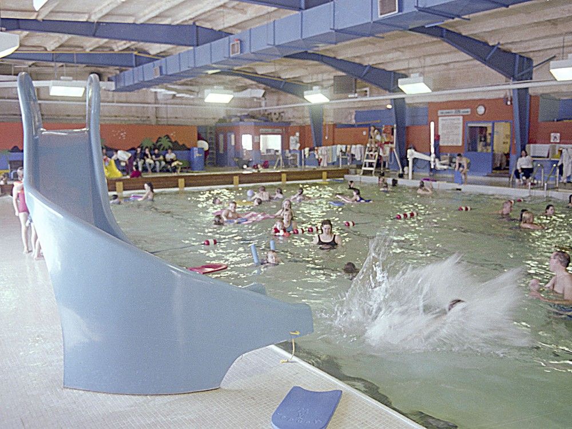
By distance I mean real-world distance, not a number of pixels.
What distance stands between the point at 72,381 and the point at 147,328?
72cm

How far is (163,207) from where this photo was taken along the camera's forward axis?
49.1 ft

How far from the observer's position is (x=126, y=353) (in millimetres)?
3596

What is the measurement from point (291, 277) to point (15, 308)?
142 inches

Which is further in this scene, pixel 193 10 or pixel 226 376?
pixel 193 10

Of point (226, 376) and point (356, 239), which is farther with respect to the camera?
point (356, 239)

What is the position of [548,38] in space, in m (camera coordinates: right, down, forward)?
(7.44, -5.00, 15.16)

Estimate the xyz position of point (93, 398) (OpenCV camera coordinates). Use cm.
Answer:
(-128, 123, 356)

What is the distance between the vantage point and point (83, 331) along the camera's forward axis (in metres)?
3.67

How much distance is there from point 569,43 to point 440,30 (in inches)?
175

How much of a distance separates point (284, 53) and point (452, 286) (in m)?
7.37

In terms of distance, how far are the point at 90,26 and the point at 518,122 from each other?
13.6 m

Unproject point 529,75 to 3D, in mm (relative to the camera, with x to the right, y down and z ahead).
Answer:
(7910, -4498, 17359)

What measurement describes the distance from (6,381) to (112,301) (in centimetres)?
111

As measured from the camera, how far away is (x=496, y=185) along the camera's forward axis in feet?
59.3

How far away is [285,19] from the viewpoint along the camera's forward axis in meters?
11.1

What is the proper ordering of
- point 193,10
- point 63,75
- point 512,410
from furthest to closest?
point 63,75, point 193,10, point 512,410

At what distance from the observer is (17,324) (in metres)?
5.02

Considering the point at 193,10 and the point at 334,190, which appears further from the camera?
the point at 334,190

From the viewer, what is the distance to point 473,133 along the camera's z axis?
2250cm

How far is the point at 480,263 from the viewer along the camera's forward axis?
328 inches

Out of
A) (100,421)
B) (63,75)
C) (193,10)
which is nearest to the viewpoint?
(100,421)

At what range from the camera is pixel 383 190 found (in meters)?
18.3
